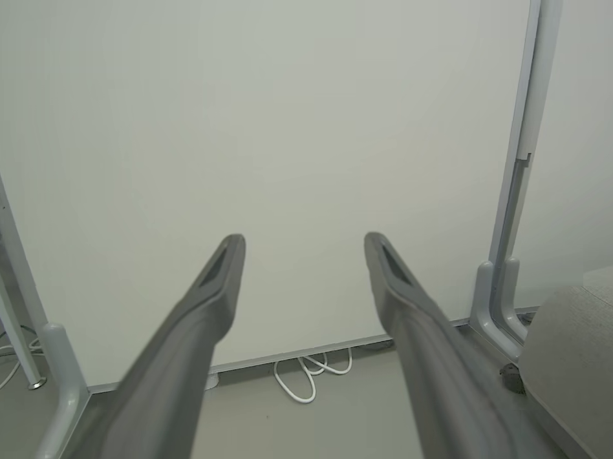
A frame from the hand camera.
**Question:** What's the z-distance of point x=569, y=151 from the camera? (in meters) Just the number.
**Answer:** 0.703

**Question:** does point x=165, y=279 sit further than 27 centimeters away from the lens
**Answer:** yes

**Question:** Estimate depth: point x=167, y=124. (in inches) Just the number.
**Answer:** 20.5

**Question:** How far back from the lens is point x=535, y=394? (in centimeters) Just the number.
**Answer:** 54.9

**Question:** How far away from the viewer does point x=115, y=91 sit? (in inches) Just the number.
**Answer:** 19.3

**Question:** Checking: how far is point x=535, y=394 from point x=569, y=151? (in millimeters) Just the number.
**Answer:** 546

